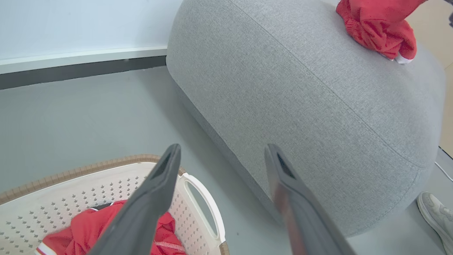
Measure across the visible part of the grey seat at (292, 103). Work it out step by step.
Real size ≈ 51.3 cm
Edges: (171, 74), (438, 139)
Apparent size = √((438 − 171)² + (139 − 74)²) = 275 px
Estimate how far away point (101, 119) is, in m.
0.49
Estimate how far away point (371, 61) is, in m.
0.34
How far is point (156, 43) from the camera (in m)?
0.60
